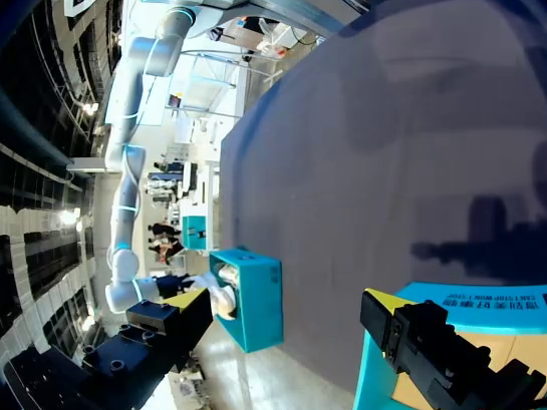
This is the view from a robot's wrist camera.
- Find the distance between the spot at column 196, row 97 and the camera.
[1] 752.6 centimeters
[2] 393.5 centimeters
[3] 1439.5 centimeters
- [2] 393.5 centimeters
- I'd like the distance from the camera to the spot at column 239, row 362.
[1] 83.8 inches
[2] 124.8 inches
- [2] 124.8 inches
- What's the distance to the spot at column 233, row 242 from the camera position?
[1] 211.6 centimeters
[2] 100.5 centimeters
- [2] 100.5 centimeters
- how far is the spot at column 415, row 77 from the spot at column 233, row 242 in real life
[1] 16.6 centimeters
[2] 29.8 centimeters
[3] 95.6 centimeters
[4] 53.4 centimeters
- [3] 95.6 centimeters
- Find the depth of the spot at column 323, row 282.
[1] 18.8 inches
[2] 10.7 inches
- [1] 18.8 inches
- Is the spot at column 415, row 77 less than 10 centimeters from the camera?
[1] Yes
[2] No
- [2] No
